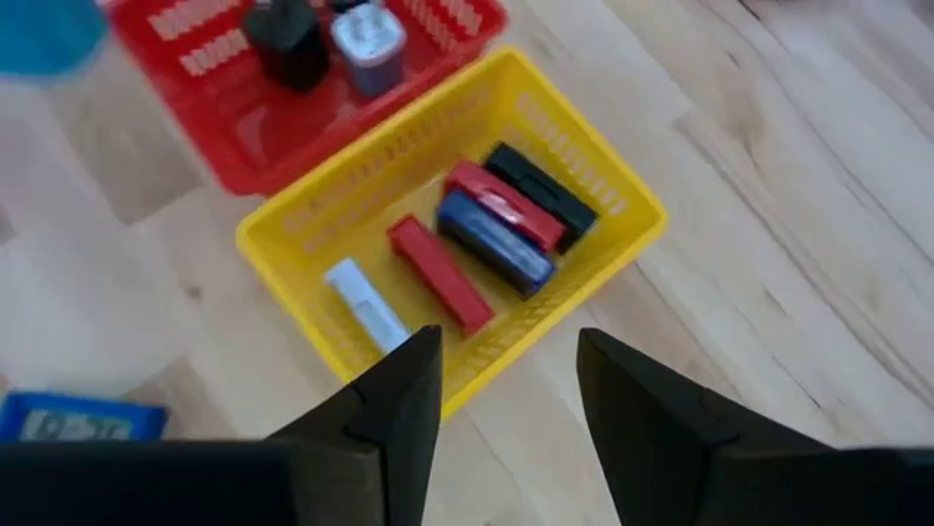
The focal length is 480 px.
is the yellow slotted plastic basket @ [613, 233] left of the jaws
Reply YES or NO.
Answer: NO
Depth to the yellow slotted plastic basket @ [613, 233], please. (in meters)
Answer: 0.232
